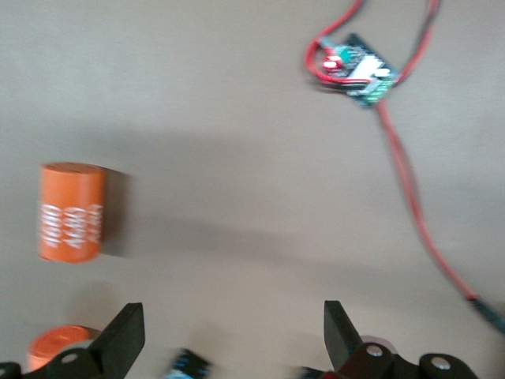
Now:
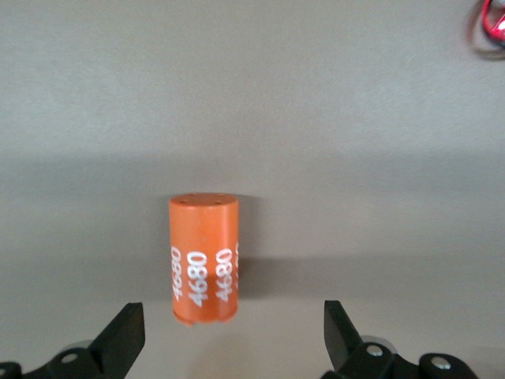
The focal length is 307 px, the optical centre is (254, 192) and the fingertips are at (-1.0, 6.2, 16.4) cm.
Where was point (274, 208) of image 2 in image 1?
[136, 183]
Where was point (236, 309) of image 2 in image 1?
[93, 256]
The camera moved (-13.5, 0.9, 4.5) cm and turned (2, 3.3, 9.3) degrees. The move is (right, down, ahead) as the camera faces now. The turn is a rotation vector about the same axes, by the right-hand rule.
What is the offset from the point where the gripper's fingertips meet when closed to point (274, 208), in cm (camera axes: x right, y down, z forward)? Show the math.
Match in image 1: (136, 183)
Lens distortion: small
With the camera's turn undone = (136, 183) rotated by (-2, -3.3, -9.3) degrees = (116, 215)
Disparity in x = 116 - 274 = -158 px
Pixels from centre = 116 - 254 = -138 px
Depth = (focal length * move right - pixels from centre * move ahead) / disparity = (307 * (-13.5) - (-138) * 4.5) / (-158) = (-4144.5 - (-621)) / (-158) = -3523.5 / (-158) = 22.3 cm
Right of the camera = (x - centre x) * depth / focal length = (274 - 254) * 22.3 / 307 = 1.5 cm
Down from the camera = (y - centre y) * depth / focal length = (208 - 192) * 22.3 / 307 = 1.2 cm
From the fingertips = (right, down, depth) - fingertips = (1.5, 1.2, 22.3) - (-1.0, 6.2, 16.4) = (2.5, -5.0, 5.9) cm
If I closed now, would that point be between the fingertips? no
